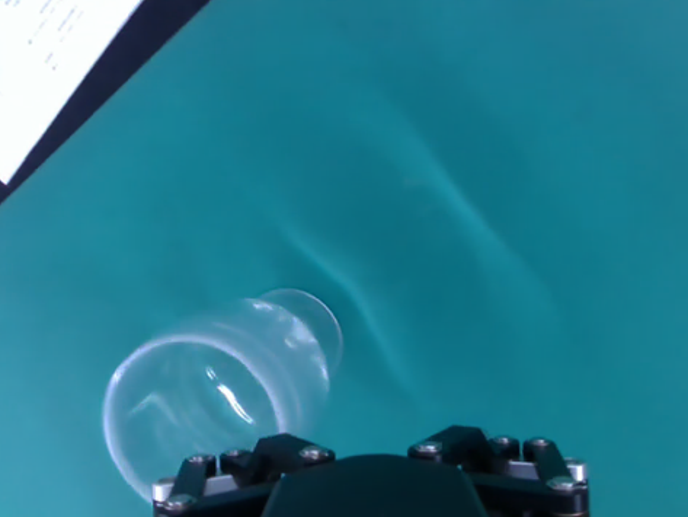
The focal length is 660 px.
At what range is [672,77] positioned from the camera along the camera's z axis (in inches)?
13.35

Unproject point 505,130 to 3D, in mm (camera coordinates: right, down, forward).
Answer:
(89, -71, 361)

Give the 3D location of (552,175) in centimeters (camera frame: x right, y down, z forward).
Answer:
(11.5, -4.6, 35.9)

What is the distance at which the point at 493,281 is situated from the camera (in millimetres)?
374

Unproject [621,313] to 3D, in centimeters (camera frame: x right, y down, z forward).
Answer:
(15.5, 3.1, 36.1)

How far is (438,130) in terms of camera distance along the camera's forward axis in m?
0.37

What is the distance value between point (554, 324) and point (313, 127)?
7.06 inches

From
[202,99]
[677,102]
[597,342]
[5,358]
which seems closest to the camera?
[677,102]

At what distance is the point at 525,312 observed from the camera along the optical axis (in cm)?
37.2

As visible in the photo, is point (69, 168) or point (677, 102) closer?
point (677, 102)

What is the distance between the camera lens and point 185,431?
0.33 meters

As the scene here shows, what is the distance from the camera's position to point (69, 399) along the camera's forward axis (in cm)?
44.6

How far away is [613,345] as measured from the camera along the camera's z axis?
1.195 feet

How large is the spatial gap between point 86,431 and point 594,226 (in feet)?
1.14

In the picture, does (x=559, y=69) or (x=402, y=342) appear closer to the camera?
(x=559, y=69)

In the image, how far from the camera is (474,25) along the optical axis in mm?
357

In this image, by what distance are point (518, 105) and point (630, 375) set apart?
0.16 m

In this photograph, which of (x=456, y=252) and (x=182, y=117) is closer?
(x=456, y=252)

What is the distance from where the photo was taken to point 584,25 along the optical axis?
0.34 metres

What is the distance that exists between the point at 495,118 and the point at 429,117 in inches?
1.43

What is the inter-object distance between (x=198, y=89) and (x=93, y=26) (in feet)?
0.25

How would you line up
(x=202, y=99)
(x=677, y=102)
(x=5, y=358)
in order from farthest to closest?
(x=5, y=358), (x=202, y=99), (x=677, y=102)

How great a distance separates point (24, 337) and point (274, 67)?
0.24 meters
